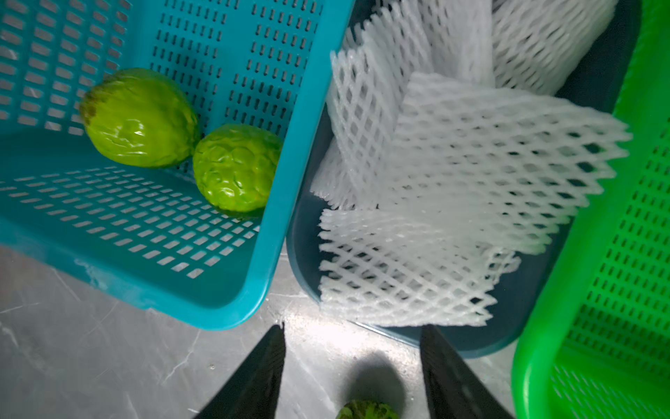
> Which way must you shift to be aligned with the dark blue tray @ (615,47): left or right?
That's right.
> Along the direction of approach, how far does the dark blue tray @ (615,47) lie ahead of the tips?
8.3cm forward.
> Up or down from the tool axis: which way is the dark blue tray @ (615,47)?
Go up.
